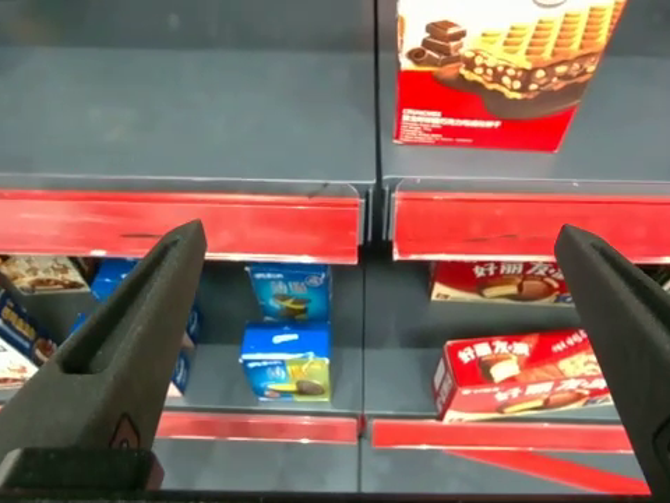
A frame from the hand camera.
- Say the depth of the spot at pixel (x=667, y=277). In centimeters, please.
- about 55.9 cm
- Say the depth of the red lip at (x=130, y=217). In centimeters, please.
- about 26.2 cm
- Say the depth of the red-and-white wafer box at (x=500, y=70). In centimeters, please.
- about 21.6 cm
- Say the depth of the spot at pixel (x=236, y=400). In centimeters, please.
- about 58.8 cm
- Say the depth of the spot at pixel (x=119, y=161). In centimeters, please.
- about 27.0 cm
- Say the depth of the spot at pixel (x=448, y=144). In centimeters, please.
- about 25.8 cm
